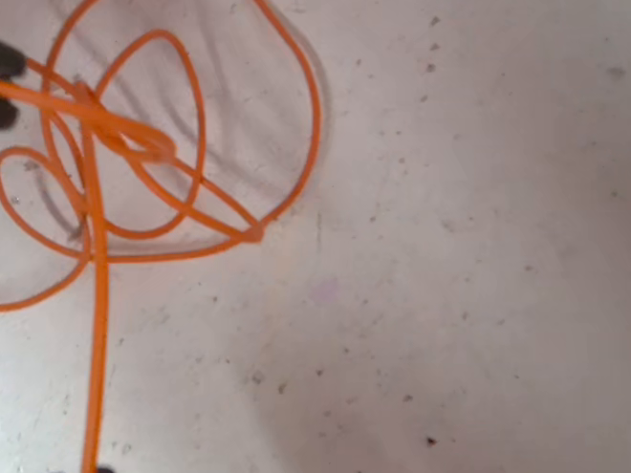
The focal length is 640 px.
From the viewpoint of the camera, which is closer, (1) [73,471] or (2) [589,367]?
(1) [73,471]

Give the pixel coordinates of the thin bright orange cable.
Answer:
(96, 363)

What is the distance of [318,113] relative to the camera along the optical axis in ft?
0.567

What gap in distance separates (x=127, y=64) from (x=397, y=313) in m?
0.088

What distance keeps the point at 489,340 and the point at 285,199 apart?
5.6cm

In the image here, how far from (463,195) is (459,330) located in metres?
0.030

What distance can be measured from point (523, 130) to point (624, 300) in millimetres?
43

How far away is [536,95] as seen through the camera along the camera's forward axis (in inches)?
7.33

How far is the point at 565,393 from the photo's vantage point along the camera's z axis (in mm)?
188

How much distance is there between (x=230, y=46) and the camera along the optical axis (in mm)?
167

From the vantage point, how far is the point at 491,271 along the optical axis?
184 millimetres

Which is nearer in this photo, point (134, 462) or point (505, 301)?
point (134, 462)

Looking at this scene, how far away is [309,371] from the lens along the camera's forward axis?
0.173m

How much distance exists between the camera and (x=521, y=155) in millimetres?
185

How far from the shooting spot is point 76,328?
159mm

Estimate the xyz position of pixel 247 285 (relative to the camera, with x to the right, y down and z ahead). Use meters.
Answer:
(-0.018, 0.011, 0.169)

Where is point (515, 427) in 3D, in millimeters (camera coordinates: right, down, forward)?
(41, 40, 185)
